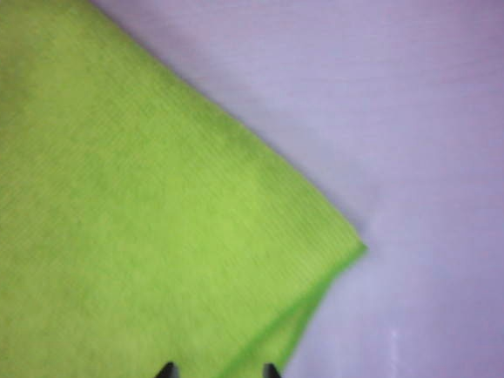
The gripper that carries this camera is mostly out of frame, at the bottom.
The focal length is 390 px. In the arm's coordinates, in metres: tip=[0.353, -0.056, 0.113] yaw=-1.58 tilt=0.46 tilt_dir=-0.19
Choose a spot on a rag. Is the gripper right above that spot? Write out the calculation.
Rag: pixel (131, 226)
Where the gripper would land: (221, 295)
Offset right in the picture ≈ -0.036 m
Offset up in the picture ≈ 0.027 m
Picture right, in the arm's axes = (cos(yaw), sin(yaw)) = (cos(-1.58), sin(-1.58)) = (-0.009, -1.000)
Picture up, in the arm's axes = (-sin(yaw), cos(yaw)) = (1.000, -0.009)
Move = offset right × picture right + offset up × picture up = -0.036 × (-0.009, -1.000) + 0.027 × (1.000, -0.009) = (0.027, 0.036) m
Goal = tip + move = (0.353, -0.056) + (0.027, 0.036) = (0.380, -0.020) m
Distance to move = √(0.027² + 0.036²) = 0.045 m
Lined up (within 0.02 m)? 0.045 ≥ 0.02, so no
